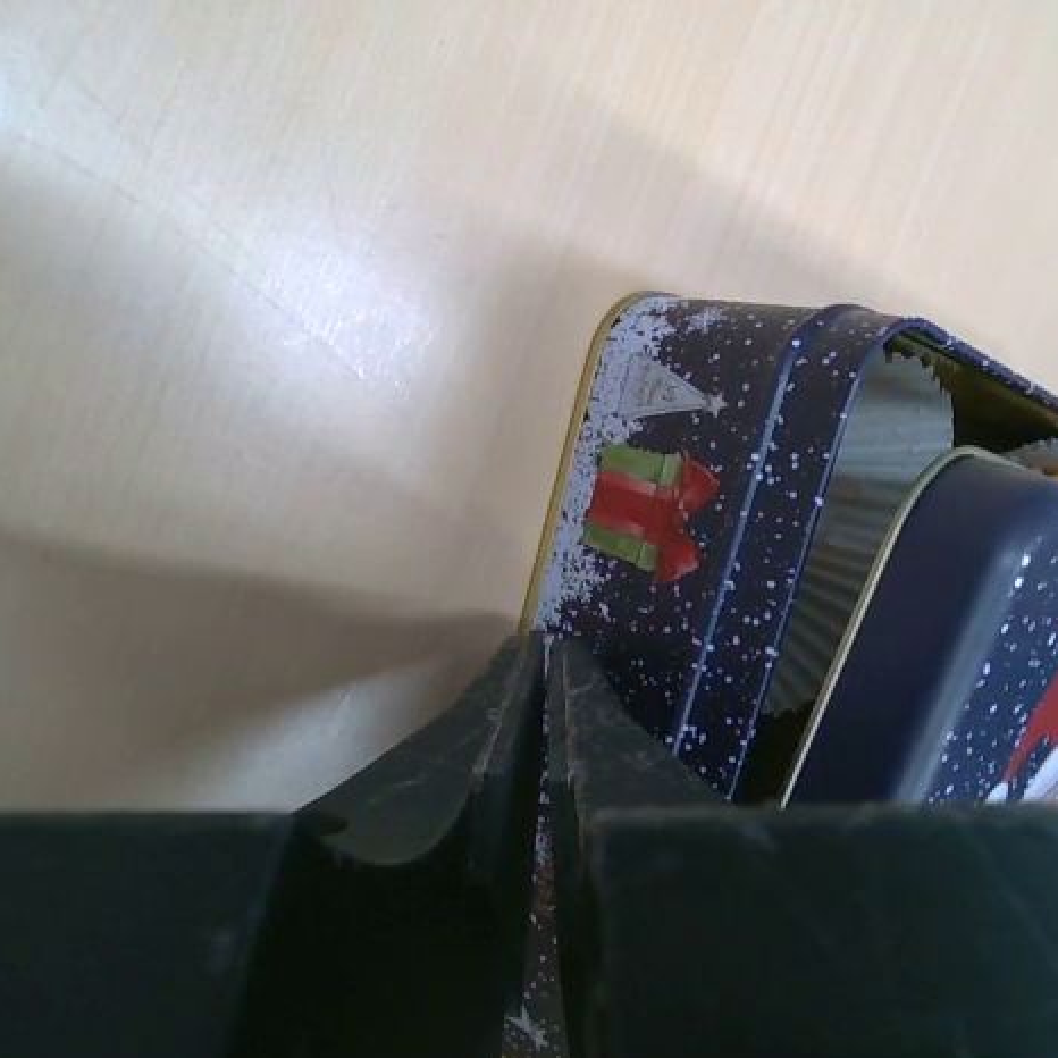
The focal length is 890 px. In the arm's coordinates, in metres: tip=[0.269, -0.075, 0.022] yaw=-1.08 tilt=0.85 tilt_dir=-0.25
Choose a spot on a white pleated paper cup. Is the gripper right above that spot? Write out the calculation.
White pleated paper cup: pixel (875, 466)
Spot straight below the gripper: (502, 631)
Error right in the image ≈ 0.035 m
Error up in the image ≈ 0.034 m
Image right, in the arm's axes = (cos(yaw), sin(yaw)) = (cos(-1.08), sin(-1.08)) = (0.471, -0.882)
Image up, in the arm's axes = (-sin(yaw), cos(yaw)) = (0.882, 0.471)
Move = error right × image right + error up × image up = 0.035 × (0.471, -0.882) + 0.034 × (0.882, 0.471) = (0.046, -0.015) m
Goal = tip + move = (0.269, -0.075) + (0.046, -0.015) = (0.315, -0.090) m
Distance to move = √(0.046² + (-0.015)²) = 0.048 m
Lined up (within 0.02 m)? 0.048 ≥ 0.02, so no
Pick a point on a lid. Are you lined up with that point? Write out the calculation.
Lid: pixel (1031, 636)
Spot straight below the gripper: (502, 631)
Error right in the image ≈ 0.041 m
Error up in the image ≈ 0.012 m
Image right, in the arm's axes = (cos(yaw), sin(yaw)) = (cos(-1.08), sin(-1.08)) = (0.471, -0.882)
Image up, in the arm's axes = (-sin(yaw), cos(yaw)) = (0.882, 0.471)
Move = error right × image right + error up × image up = 0.041 × (0.471, -0.882) + 0.012 × (0.882, 0.471) = (0.030, -0.031) m
Goal = tip + move = (0.269, -0.075) + (0.030, -0.031) = (0.299, -0.106) m
Distance to move = √(0.030² + (-0.031)²) = 0.043 m
Lined up (within 0.02 m)? 0.043 ≥ 0.02, so no
